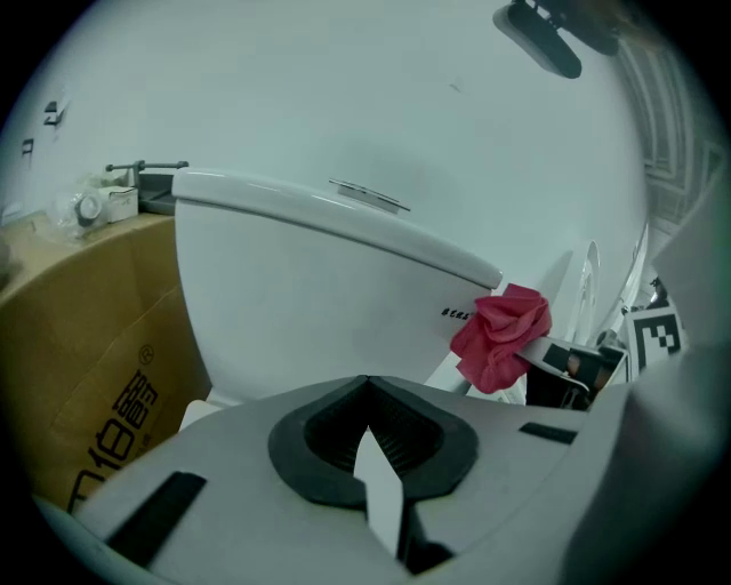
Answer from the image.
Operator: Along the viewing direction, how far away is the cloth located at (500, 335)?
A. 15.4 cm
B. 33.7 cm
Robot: A.
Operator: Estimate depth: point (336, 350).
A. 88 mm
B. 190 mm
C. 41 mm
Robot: B.
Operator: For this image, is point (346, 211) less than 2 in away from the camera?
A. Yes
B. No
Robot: B.
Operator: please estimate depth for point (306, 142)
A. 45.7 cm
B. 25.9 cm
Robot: B.
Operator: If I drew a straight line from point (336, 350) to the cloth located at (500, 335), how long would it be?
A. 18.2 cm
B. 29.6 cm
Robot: A.
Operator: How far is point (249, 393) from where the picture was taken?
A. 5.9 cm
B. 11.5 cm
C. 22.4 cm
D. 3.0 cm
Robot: C.
